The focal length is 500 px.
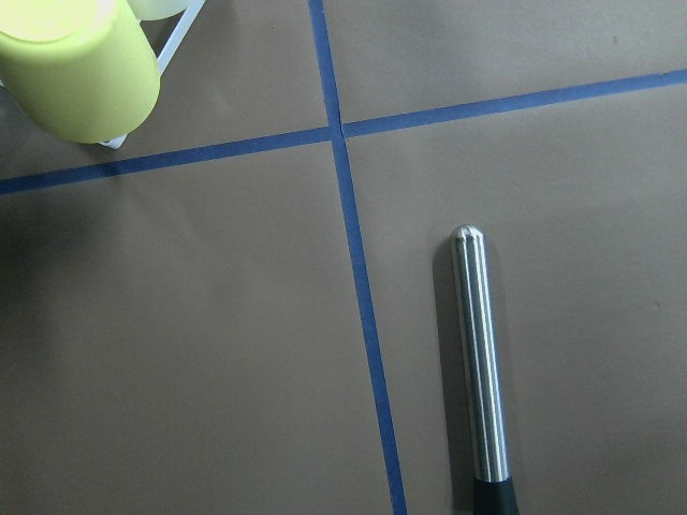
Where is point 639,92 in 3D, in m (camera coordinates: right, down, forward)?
(0.209, -0.119, 0.352)

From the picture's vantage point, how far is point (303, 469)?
35.4cm

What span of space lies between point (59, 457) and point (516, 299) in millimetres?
342

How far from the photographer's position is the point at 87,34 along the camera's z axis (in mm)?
194

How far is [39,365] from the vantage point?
348mm

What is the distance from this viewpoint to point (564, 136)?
35.2 centimetres

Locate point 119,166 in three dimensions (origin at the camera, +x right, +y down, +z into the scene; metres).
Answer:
(-0.156, -0.065, 0.346)

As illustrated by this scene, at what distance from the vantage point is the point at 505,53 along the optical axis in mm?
349

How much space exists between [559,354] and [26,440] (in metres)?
0.382

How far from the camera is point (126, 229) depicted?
34.7 centimetres

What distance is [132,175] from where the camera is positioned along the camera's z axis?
13.65 inches

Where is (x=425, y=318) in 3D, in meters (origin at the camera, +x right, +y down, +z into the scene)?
(0.058, 0.041, 0.353)

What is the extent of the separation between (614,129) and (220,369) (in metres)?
0.326

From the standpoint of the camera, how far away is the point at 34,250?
0.346m

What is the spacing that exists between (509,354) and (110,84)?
0.974ft

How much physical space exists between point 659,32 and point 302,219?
28.5 cm

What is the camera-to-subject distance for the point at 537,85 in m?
0.350

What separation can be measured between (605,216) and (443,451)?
0.203 meters
